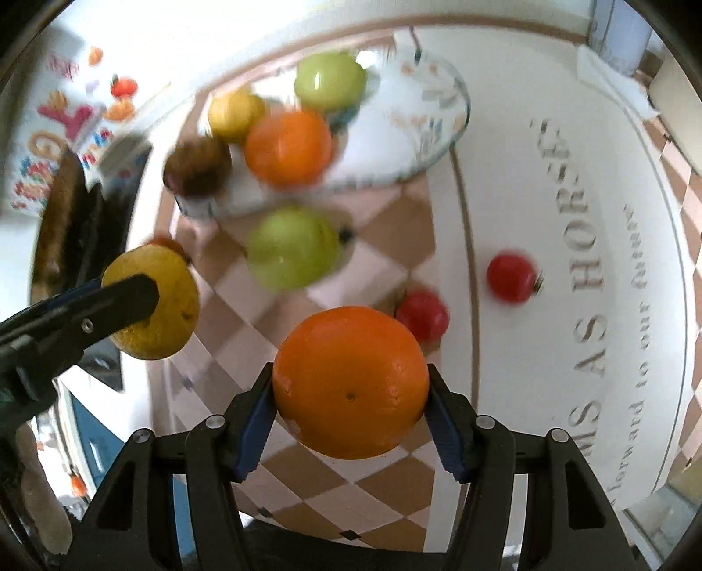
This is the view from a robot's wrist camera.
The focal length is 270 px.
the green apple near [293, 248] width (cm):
5.6
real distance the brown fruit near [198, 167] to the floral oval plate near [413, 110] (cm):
17.4
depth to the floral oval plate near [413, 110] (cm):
17.0
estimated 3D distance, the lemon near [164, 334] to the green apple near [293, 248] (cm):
8.2
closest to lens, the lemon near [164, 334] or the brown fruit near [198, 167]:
lemon
